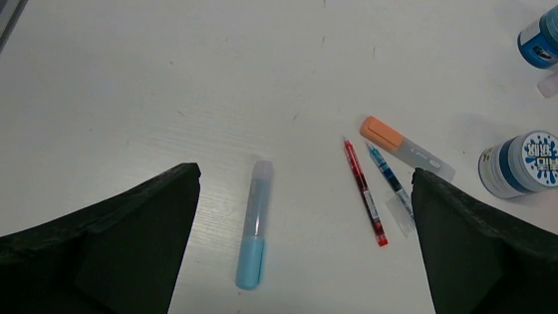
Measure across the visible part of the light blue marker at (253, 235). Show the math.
Physical size ≈ 11.9 cm
Opposite edges: (246, 289), (265, 160)
Size in pixels = √((265 - 246)² + (289 - 160)²) = 130 px
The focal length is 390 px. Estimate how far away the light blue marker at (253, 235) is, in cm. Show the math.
Depth = focal length · physical size / size in pixels = 390 · 11.9 / 130 = 35.7 cm
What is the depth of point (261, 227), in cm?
37.0
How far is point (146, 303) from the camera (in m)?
0.107
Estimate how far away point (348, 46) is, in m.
0.467
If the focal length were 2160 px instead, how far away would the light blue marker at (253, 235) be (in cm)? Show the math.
Depth = focal length · physical size / size in pixels = 2160 · 11.9 / 130 = 197.7 cm
